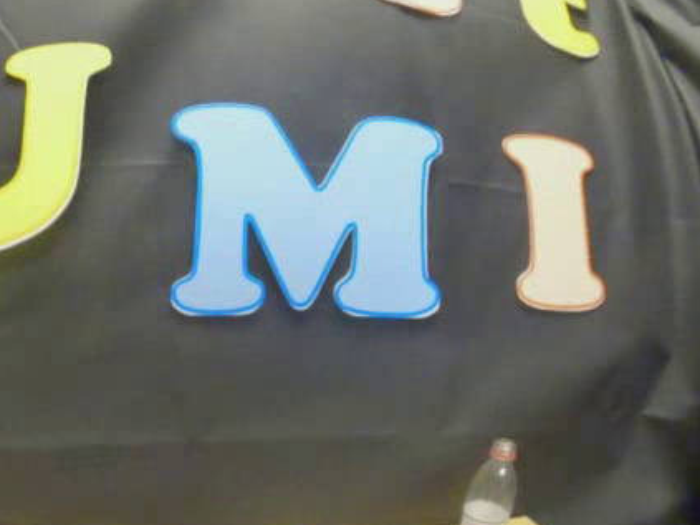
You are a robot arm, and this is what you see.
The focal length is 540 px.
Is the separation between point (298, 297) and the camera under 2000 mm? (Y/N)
Y

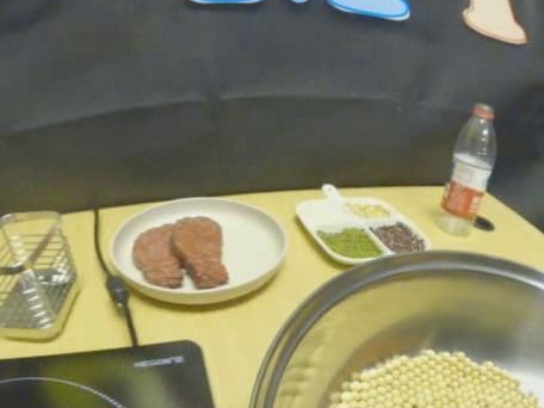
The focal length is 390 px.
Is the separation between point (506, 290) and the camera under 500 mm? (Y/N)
Y

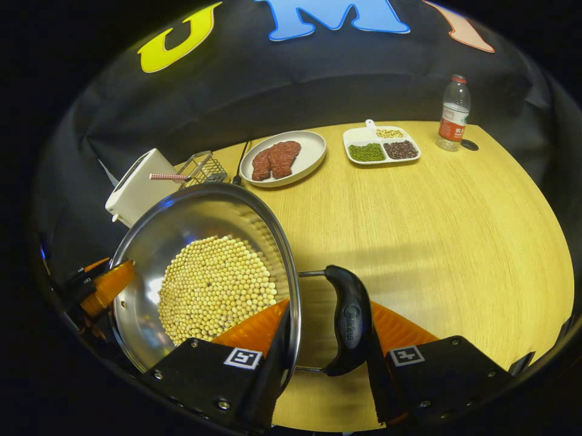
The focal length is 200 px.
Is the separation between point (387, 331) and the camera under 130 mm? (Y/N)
Y

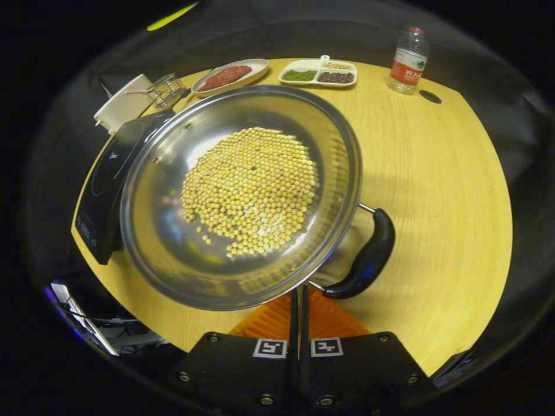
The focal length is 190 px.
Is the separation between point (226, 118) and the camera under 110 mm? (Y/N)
N

